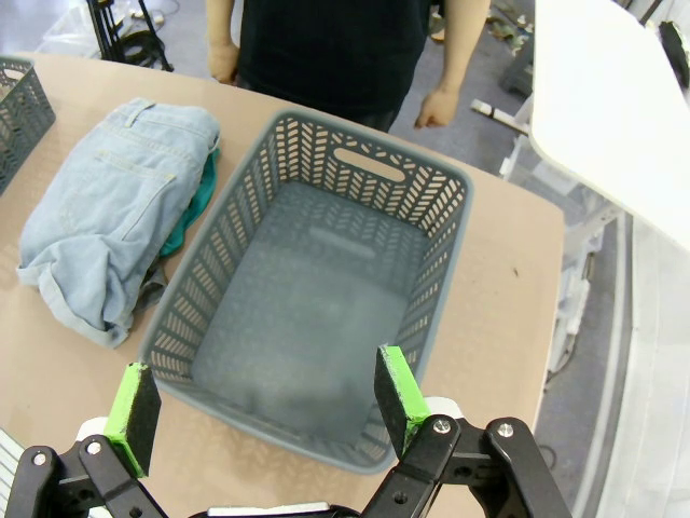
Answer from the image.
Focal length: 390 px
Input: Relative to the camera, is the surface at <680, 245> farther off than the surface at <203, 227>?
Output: Yes.
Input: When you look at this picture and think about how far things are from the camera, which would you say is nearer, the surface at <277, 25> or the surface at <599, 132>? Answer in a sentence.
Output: Looking at the surface at <277, 25> and the surface at <599, 132>, the camera sits closer to the surface at <277, 25>.
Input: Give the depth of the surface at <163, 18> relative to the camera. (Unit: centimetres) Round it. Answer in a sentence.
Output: The estimated depth of the surface at <163, 18> from the camera is 182 centimeters.
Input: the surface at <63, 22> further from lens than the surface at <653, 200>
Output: Yes.
